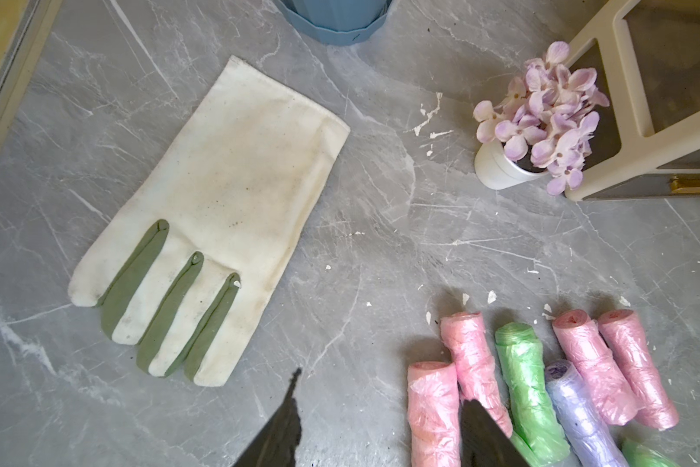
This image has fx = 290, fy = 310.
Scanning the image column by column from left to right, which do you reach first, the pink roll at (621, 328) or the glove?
the glove

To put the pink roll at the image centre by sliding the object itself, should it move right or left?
left

